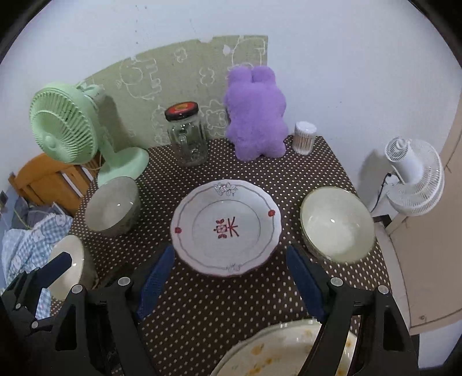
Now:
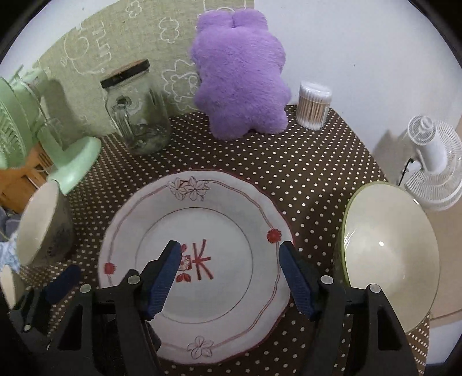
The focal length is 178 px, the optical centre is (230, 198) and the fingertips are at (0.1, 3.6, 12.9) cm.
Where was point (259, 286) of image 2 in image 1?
[263, 237]
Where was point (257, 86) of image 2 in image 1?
[267, 128]
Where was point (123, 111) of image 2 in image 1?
[183, 138]
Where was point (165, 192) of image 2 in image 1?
[211, 190]
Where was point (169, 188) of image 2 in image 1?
[214, 188]
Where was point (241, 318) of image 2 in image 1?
[254, 252]
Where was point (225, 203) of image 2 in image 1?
[246, 197]
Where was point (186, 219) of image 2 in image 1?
[223, 206]
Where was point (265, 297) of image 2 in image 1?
[266, 241]
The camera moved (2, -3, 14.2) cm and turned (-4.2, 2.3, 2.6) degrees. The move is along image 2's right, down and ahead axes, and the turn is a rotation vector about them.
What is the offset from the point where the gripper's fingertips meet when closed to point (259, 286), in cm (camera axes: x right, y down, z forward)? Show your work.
Match in image 1: (263, 237)
Lens distortion: too large to triangulate
Depth ≈ 12.5 cm
Right of the camera ≈ 2.3 cm
Down from the camera ≈ 6.8 cm
From the fingertips = (right, down, depth) − fingertips = (2.3, 6.8, 12.5) − (0.1, 3.6, 12.9) = (2.2, 3.2, -0.4) cm
Between the fingers? no
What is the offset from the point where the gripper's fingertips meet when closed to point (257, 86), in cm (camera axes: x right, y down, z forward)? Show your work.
Match in image 1: (267, 128)
Lens distortion: too large to triangulate
Depth ≈ 19.1 cm
Right of the camera ≈ 3.4 cm
Down from the camera ≈ -14.0 cm
From the fingertips = (right, down, depth) − fingertips = (3.4, -14.0, 19.1) − (0.1, 3.6, 12.9) = (3.3, -17.6, 6.2) cm
Between the fingers? no
